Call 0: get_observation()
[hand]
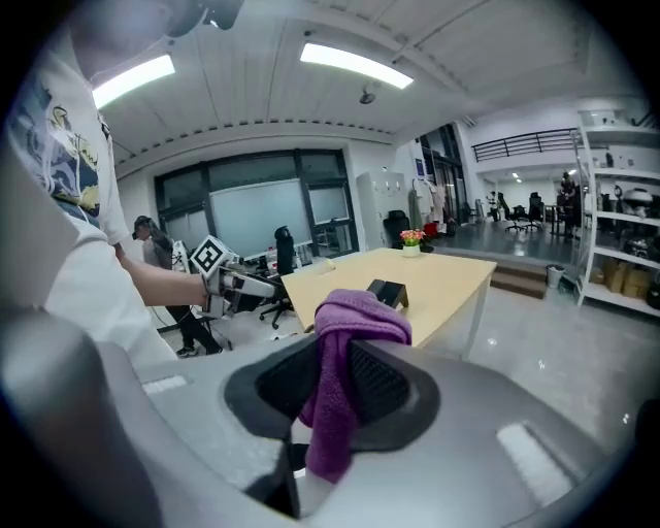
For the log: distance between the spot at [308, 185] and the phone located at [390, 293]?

approx 9.0ft

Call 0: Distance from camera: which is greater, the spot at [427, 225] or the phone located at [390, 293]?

The spot at [427, 225] is farther.

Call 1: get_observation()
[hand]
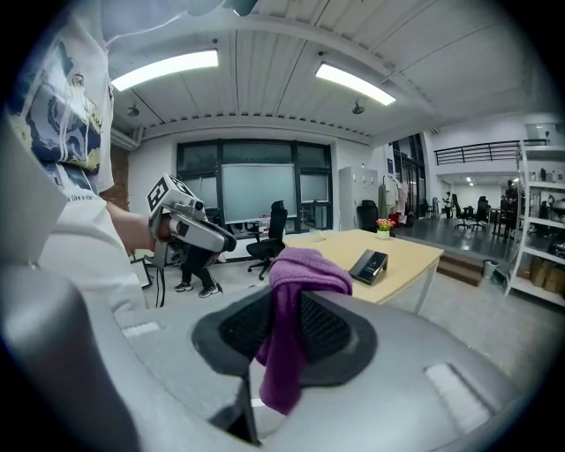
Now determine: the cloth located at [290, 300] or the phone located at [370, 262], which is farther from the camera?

It would be the phone.

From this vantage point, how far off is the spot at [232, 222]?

Depth: 8.6ft.

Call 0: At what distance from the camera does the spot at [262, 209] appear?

The camera is 7.9ft from the spot at [262, 209].

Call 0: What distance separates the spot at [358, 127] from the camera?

About 7.9ft.

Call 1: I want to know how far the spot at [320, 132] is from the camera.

Its depth is about 8.3ft.

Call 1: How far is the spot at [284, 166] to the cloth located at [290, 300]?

About 9.9ft.

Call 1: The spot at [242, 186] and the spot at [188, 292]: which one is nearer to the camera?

The spot at [188, 292] is closest.

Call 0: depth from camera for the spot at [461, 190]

Roughly 15.2ft from the viewpoint.

